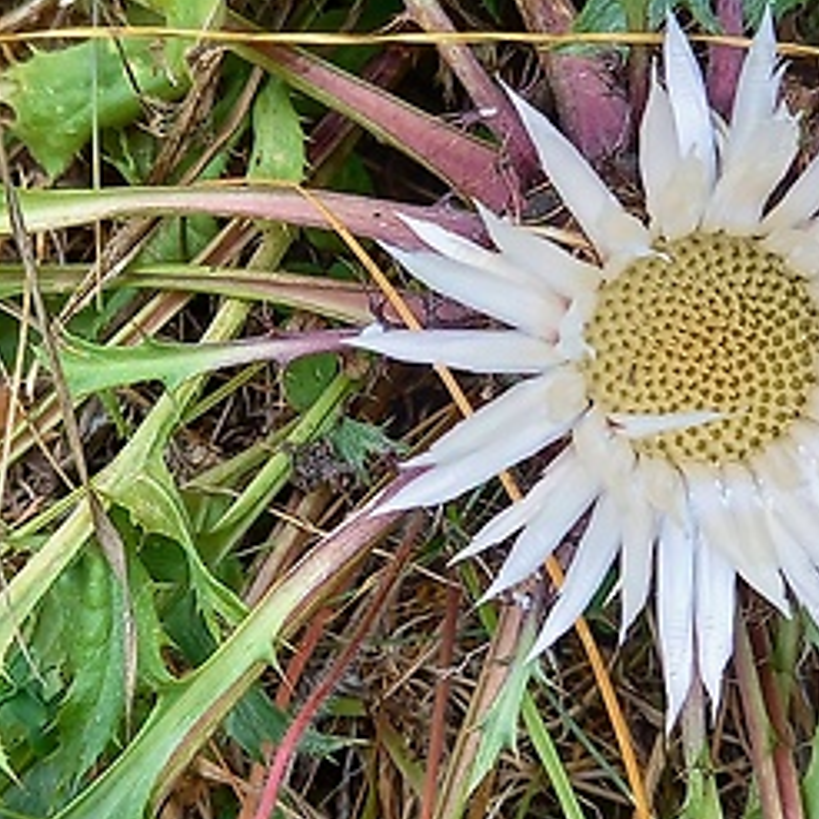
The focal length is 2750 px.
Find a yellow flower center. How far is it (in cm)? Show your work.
Pixel: (707, 344)
Endpoints: (587, 331), (817, 357)
Apparent size = sqrt((817 - 587)^2 + (357 - 331)^2) = 231 px
Actual size: about 2.9 cm
Distance = focal length * actual size / apparent size = 2750 * 2.9 / 231 = 34.5 cm
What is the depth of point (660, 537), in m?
0.350
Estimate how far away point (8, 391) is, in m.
0.397
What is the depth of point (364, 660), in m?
0.390
